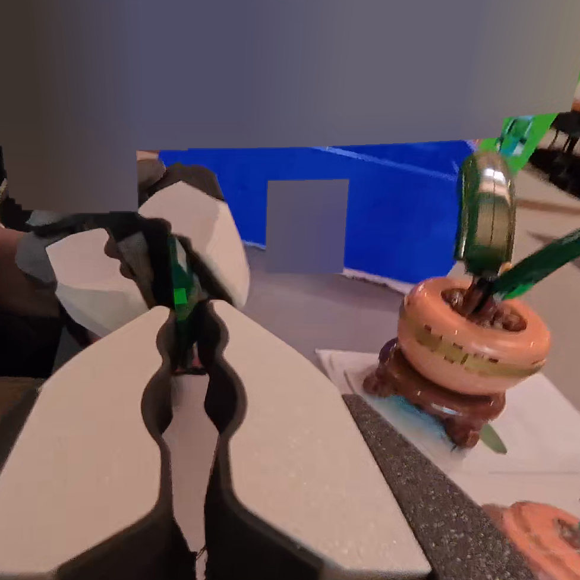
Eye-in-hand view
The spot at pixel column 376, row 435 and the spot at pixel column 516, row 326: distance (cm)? Approx. 24.3 centimeters.
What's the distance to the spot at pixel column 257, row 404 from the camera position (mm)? Approx. 90 millimeters.
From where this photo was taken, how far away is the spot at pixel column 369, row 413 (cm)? Approx. 9.2 centimeters.
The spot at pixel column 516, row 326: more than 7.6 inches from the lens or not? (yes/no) Yes.
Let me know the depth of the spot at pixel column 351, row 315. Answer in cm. Approx. 40.9 centimeters.
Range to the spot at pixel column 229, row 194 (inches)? Approx. 17.4 inches.
